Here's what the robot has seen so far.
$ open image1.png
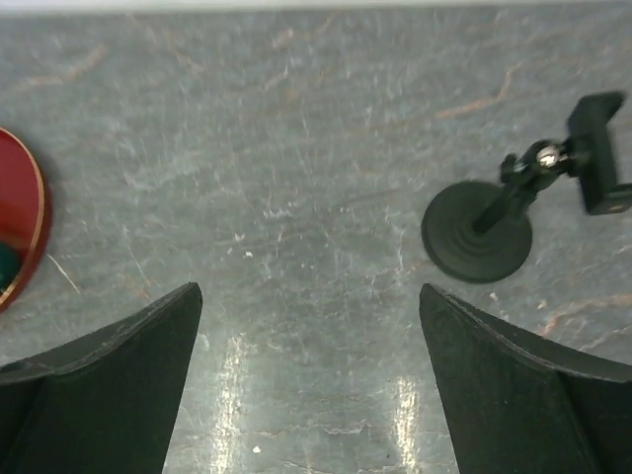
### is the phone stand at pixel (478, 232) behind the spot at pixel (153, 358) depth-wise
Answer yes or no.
yes

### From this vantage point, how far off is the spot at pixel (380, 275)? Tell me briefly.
Roughly 41.7 centimetres from the viewpoint.

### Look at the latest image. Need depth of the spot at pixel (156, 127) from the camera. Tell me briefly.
Roughly 50.3 centimetres from the viewpoint.

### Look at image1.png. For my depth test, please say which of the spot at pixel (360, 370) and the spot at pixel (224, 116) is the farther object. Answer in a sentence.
I think the spot at pixel (224, 116).

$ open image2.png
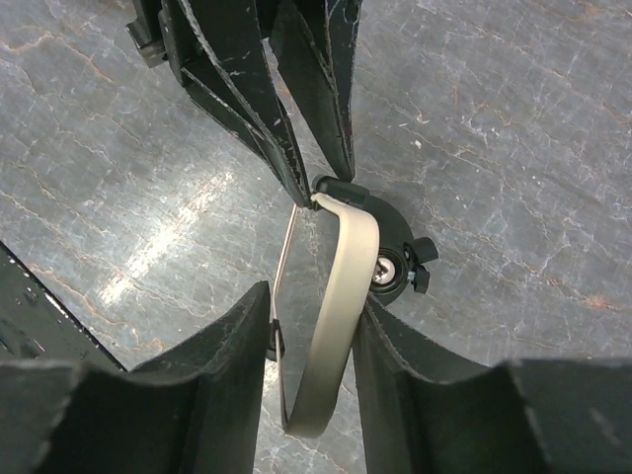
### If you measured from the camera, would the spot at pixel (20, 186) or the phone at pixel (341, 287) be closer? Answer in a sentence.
The phone at pixel (341, 287) is closer to the camera.

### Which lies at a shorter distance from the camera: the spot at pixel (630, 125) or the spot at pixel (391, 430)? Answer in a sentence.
The nearer one is the spot at pixel (391, 430).

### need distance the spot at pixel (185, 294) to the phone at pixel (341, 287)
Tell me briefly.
About 29.5 centimetres apart.

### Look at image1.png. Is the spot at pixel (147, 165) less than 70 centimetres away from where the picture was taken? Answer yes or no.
yes

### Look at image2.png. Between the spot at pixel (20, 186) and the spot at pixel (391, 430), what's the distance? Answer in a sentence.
That's roughly 42.6 centimetres.

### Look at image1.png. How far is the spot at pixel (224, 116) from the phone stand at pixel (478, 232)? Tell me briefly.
About 33.5 centimetres, straight-line.

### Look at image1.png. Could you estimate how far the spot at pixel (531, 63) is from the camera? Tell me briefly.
About 46.1 centimetres from the camera.

